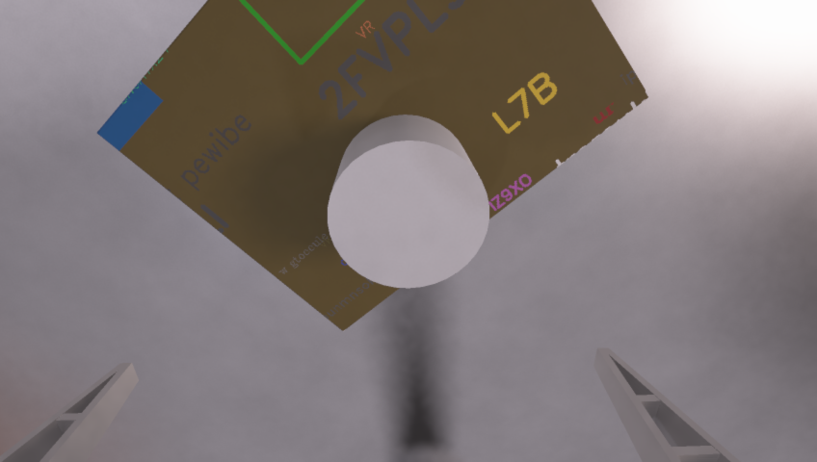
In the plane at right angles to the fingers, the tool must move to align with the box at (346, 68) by 1 centimetre left and 5 centimetres up.
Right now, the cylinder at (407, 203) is 6 centimetres from the gripper tips.
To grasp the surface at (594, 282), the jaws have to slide right.
